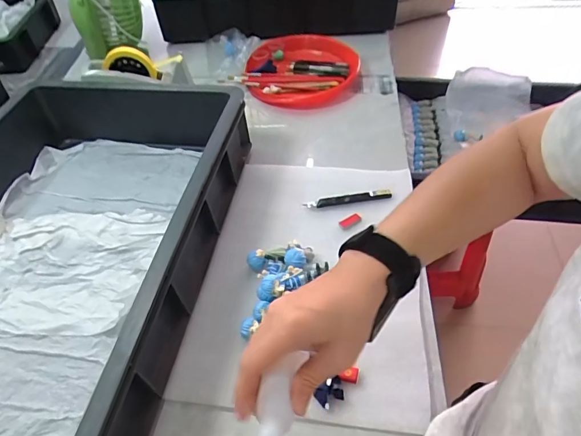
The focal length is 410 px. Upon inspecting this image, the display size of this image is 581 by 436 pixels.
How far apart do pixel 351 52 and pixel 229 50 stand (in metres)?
0.293

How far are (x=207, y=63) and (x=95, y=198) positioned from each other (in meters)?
0.496

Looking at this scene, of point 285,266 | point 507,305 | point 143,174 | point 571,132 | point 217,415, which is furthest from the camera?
point 507,305

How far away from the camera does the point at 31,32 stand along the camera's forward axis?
3.334 feet

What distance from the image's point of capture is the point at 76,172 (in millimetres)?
748

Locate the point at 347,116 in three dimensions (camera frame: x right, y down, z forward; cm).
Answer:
(11.0, -19.4, 78.6)

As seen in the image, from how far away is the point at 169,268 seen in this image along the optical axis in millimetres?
481

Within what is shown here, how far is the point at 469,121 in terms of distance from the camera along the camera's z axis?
1031mm

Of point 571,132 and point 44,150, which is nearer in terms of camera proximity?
point 571,132

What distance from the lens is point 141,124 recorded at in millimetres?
739

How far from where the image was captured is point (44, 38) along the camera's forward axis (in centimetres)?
110.0

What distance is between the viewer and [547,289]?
1.339m

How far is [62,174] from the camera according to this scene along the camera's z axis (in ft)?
2.442

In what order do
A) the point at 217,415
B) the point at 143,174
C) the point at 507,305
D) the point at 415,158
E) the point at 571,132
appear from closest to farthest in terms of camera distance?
the point at 571,132 < the point at 217,415 < the point at 143,174 < the point at 415,158 < the point at 507,305

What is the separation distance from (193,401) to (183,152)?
0.439m

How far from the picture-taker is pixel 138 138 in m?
0.770

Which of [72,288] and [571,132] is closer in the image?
[571,132]

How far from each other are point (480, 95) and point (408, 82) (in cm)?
19.2

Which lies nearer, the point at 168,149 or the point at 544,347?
the point at 544,347

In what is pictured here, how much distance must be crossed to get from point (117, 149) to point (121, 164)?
4.4 centimetres

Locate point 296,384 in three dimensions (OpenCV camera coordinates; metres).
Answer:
(0.004, 0.120, 0.295)

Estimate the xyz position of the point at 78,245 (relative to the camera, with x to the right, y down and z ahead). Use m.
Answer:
(-0.322, 0.041, 0.625)

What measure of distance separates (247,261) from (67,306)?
0.822ft
